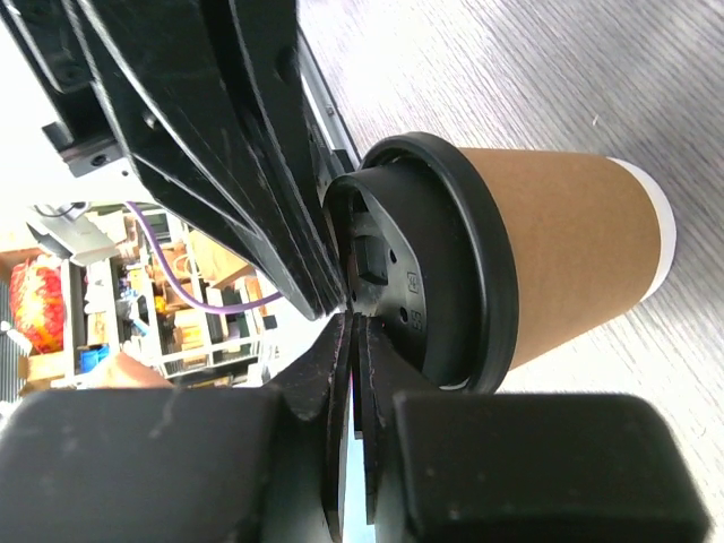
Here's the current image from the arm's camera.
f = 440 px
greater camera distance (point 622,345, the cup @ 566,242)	point 622,345
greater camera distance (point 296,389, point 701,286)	point 701,286
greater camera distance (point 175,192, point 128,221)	point 128,221
